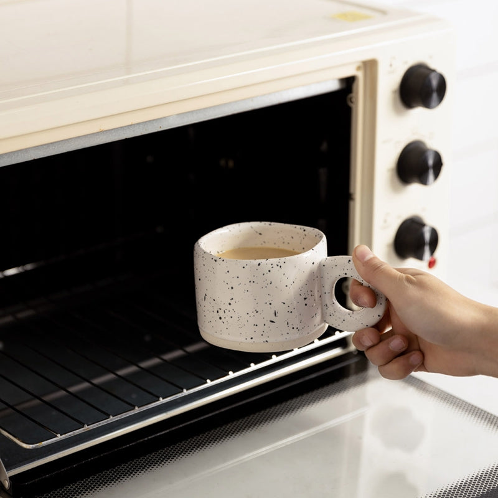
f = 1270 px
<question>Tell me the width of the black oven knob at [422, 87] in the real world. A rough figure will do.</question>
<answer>3 cm</answer>
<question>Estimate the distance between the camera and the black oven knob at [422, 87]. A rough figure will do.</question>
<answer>95 cm</answer>
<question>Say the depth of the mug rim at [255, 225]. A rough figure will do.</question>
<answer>94 cm</answer>
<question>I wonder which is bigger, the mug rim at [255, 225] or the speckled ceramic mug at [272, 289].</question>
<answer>the speckled ceramic mug</answer>
